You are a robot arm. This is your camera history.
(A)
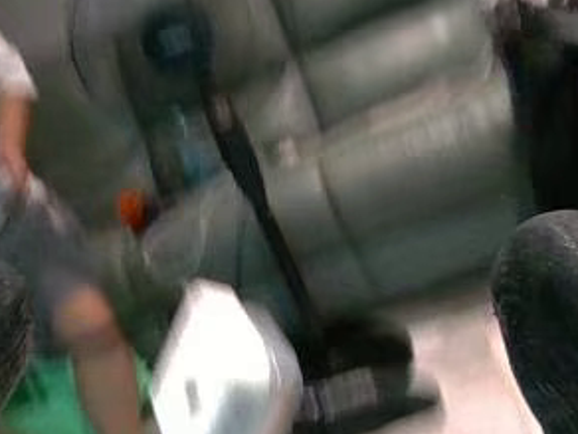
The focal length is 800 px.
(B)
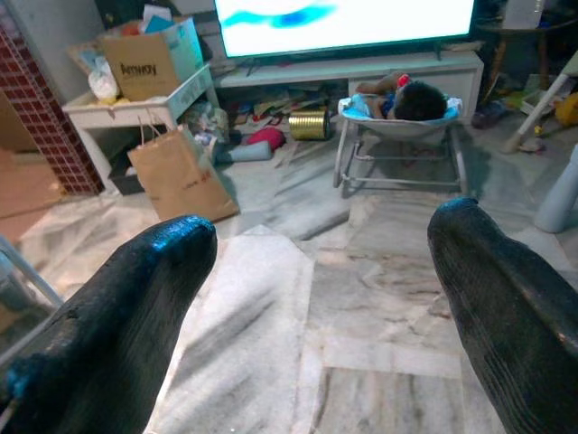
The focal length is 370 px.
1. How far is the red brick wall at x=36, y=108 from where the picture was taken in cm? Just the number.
144.4
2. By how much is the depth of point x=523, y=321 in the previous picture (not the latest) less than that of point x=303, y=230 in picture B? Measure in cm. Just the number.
119.7
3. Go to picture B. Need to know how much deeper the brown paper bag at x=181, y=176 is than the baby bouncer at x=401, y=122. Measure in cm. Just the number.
18.5
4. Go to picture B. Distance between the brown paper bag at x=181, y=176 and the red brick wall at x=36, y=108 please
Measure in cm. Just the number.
71.1
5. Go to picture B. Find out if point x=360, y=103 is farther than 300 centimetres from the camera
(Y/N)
N
